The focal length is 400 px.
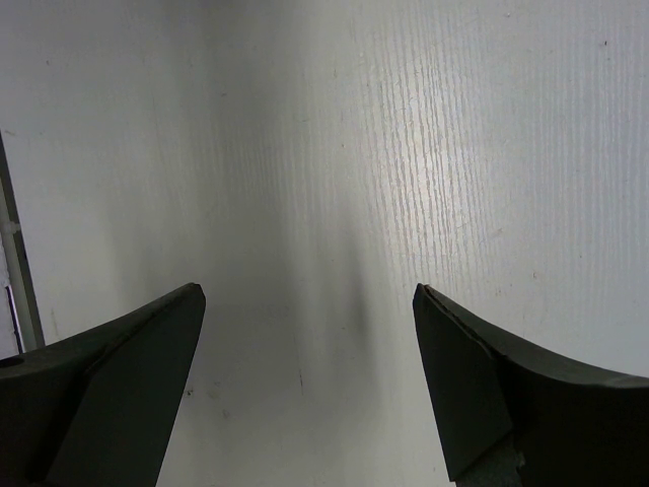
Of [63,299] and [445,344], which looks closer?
[445,344]

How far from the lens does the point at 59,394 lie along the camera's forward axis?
2.74 inches

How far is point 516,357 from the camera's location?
0.082m

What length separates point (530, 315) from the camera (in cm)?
22.9

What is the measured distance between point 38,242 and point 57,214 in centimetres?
2.2

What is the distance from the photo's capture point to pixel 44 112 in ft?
0.743

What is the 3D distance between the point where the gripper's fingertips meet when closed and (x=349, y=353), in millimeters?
101

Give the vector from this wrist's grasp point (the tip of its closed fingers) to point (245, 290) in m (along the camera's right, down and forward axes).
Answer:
(-0.040, 0.008, 0.085)

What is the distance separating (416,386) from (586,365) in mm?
170

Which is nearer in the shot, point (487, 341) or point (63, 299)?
point (487, 341)

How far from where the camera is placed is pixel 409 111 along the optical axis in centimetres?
21.7

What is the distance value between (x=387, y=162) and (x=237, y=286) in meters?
0.112

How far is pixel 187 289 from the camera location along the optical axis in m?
0.137

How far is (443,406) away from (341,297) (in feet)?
0.397

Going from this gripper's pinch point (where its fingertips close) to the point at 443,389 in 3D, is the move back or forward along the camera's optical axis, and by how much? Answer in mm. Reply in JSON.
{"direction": "back", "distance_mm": 34}

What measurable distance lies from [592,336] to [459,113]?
0.150 meters

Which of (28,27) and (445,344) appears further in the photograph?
(28,27)

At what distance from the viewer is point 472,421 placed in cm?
9.3

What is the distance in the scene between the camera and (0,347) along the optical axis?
0.242m

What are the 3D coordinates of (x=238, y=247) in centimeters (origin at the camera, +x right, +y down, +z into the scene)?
(-5.0, -0.1, 23.1)

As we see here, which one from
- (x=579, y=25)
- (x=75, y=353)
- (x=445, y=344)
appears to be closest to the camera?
(x=75, y=353)

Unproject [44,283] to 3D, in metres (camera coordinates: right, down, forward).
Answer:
(-0.172, 0.021, 0.240)

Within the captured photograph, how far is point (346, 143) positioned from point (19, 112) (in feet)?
0.622

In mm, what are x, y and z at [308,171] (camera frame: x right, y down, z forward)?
(-9, -44, 224)

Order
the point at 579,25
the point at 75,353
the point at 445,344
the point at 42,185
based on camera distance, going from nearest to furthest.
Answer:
the point at 75,353, the point at 445,344, the point at 579,25, the point at 42,185

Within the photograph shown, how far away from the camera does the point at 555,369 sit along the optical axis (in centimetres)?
7.3

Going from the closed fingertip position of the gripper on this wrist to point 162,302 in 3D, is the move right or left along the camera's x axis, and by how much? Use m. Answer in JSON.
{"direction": "left", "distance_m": 0.043}
